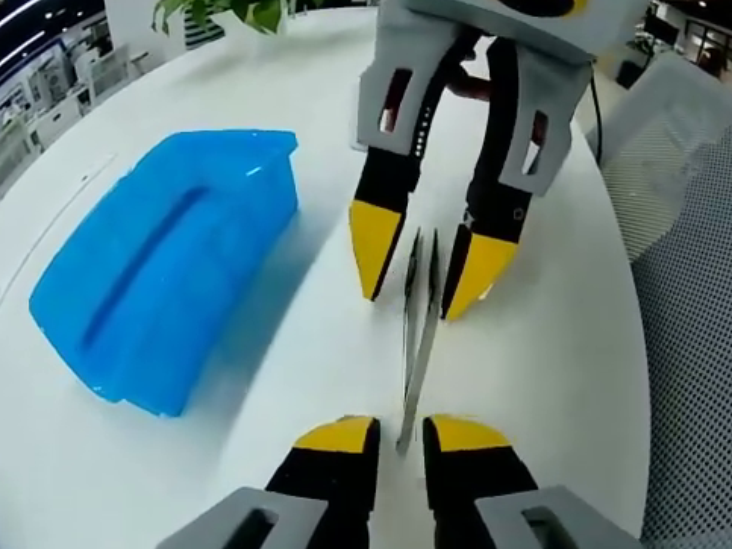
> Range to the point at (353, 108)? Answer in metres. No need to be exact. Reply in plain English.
Maybe 0.31 m.
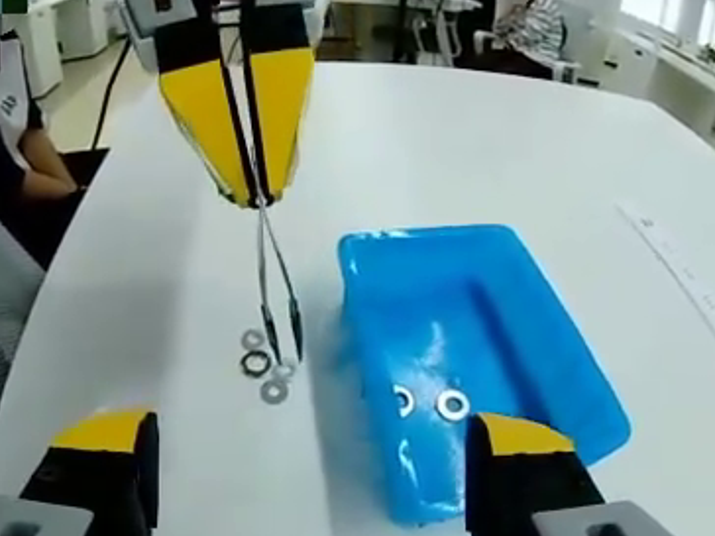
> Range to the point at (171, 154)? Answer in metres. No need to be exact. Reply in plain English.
Maybe 0.40 m.
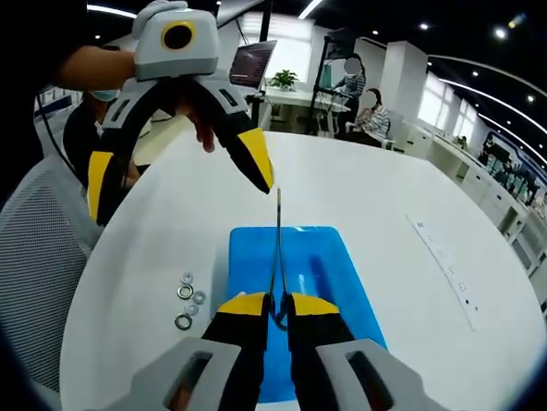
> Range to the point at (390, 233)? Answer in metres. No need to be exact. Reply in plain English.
Maybe 0.30 m.
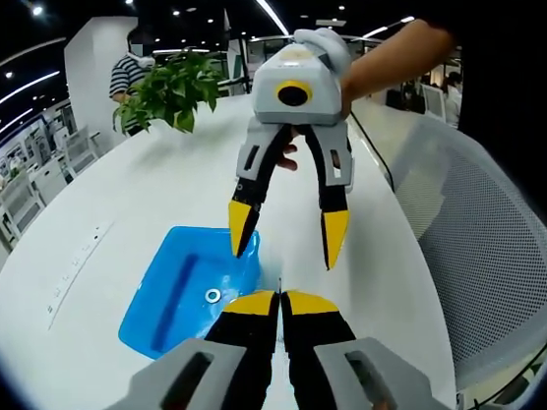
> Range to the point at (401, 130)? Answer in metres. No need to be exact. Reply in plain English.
Maybe 2.85 m.
